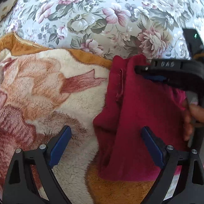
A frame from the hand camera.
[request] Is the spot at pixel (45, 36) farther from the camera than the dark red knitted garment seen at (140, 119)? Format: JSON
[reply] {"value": true}
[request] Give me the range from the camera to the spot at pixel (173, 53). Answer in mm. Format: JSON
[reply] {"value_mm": 180}
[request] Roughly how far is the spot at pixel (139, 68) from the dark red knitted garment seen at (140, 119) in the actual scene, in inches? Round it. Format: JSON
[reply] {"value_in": 4}
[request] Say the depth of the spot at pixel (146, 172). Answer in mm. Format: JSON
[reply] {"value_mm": 91}
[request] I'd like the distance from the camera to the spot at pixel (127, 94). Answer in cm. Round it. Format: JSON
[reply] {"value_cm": 13}
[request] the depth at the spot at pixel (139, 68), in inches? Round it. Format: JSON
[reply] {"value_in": 6}
